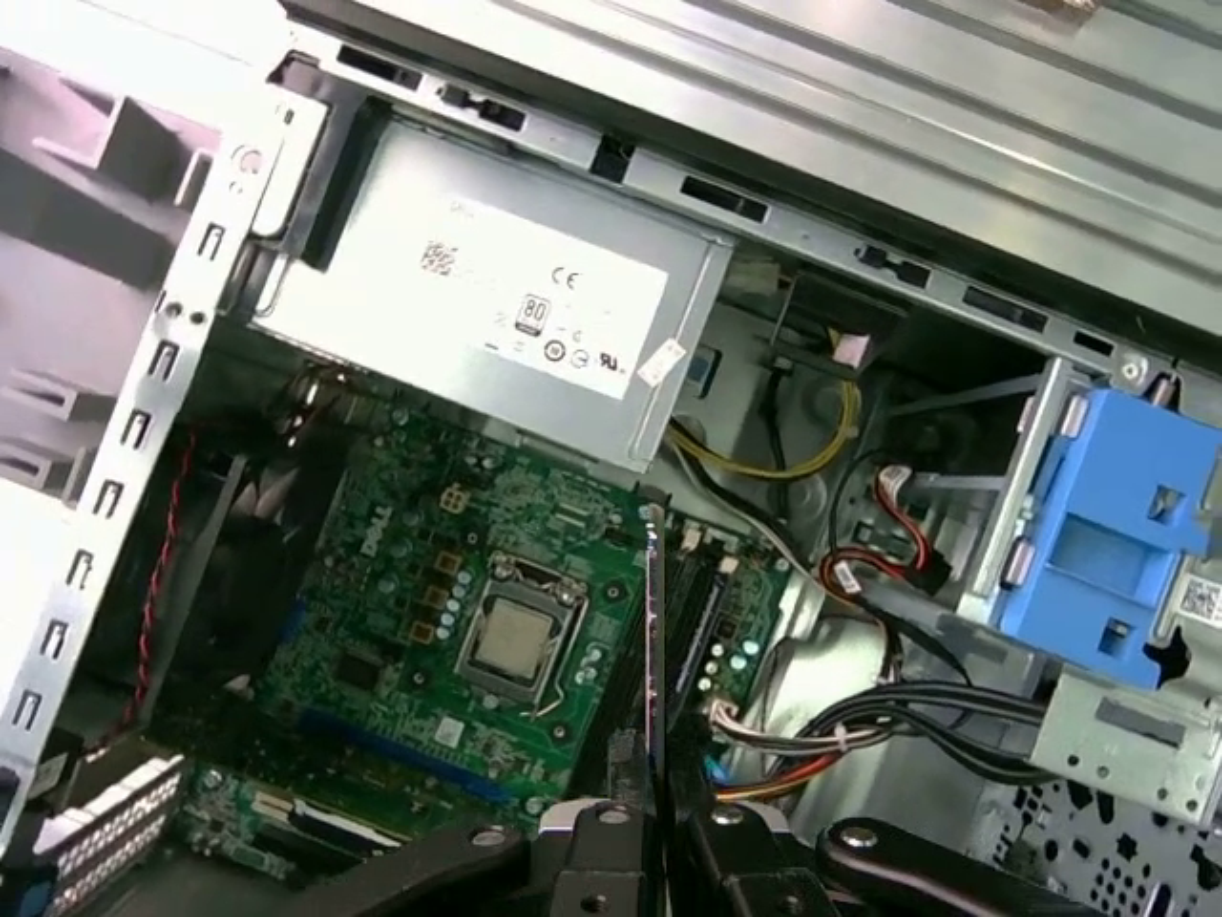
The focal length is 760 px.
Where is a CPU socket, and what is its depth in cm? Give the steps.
Pixel: (527, 616)
Edge pixels: (496, 692), (543, 569)
Span in pixels = sqrt((543 - 496)^2 + (692 - 569)^2) = 132 px
Physical span: about 6.5 cm
Depth = focal length * physical span / span in pixels = 760 * 6.5 / 132 = 37.4 cm
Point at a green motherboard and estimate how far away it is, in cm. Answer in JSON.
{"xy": [426, 698], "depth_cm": 37.7}
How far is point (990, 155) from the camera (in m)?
0.225
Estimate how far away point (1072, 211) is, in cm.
22.4
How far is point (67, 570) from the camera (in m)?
0.220
